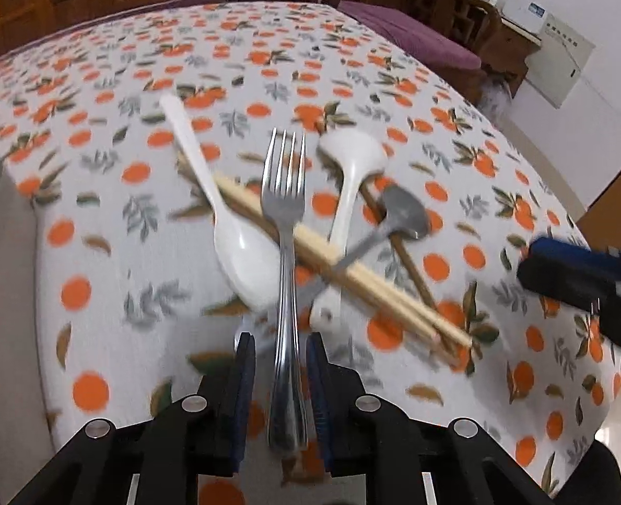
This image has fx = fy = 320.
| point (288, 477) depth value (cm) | 11.9 |
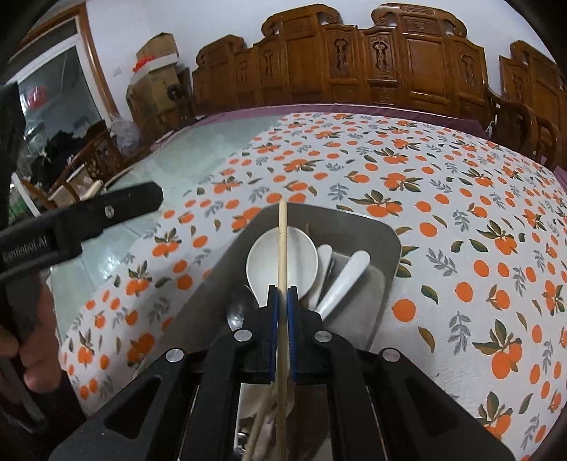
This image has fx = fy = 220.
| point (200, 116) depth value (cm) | 154.3 |
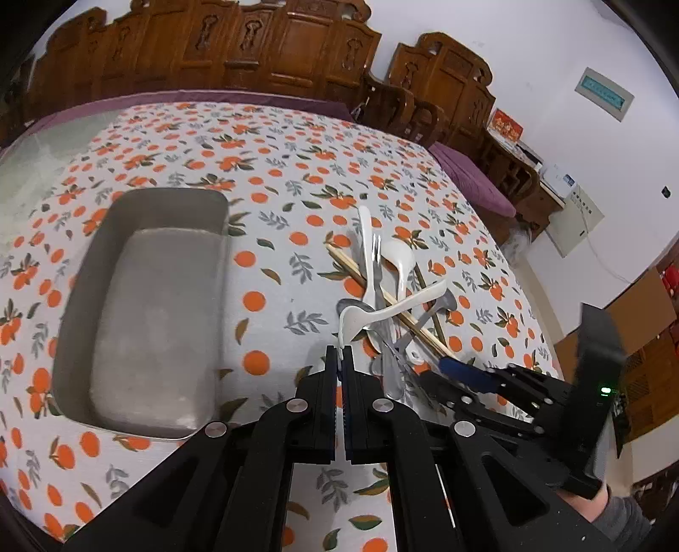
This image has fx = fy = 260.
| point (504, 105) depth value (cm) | 109.9 |
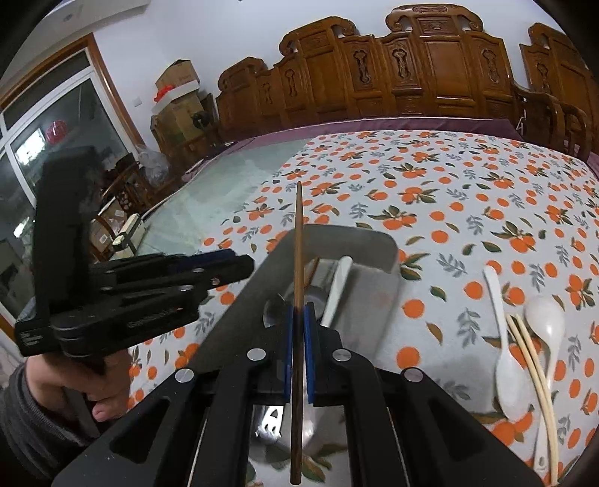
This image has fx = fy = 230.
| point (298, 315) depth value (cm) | 11.5 |
